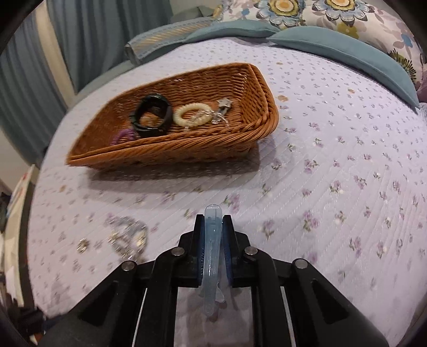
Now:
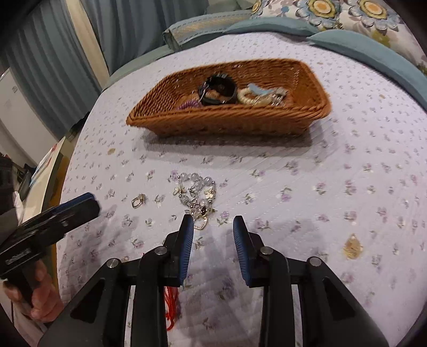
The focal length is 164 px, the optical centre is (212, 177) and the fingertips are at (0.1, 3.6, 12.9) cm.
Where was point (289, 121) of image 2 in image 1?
[223, 147]
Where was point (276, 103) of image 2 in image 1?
[217, 119]
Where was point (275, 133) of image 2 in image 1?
[212, 159]
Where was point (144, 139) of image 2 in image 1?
[88, 174]
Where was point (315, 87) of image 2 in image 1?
[261, 94]
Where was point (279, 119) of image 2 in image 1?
[206, 147]
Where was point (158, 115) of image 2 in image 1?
[92, 152]
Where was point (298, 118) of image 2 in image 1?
[229, 143]
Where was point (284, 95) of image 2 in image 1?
[228, 107]
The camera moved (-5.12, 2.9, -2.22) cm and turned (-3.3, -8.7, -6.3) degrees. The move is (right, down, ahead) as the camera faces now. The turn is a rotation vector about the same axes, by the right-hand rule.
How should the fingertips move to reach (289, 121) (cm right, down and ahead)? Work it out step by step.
Same point in image 1: (223, 147)
Lens distortion: too large to triangulate
Depth ~ 15.8 cm
Right of the camera ~ 8.5 cm
Down from the camera ~ -6.1 cm
Offset = (right, down, depth) - fingertips = (8.5, -6.1, 15.8) - (0.1, 3.6, 12.9) = (8.4, -9.7, 2.9) cm
Is that point where the fingertips would close? no
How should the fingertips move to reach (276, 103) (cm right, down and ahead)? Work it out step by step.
Same point in image 1: (217, 119)
Lens distortion: too large to triangulate
Depth ~ 21.9 cm
Right of the camera ~ 9.7 cm
Down from the camera ~ -11.4 cm
Offset = (right, down, depth) - fingertips = (9.7, -11.4, 21.9) - (0.1, 3.6, 12.9) = (9.6, -15.0, 9.0) cm
Is that point where the fingertips would close? no
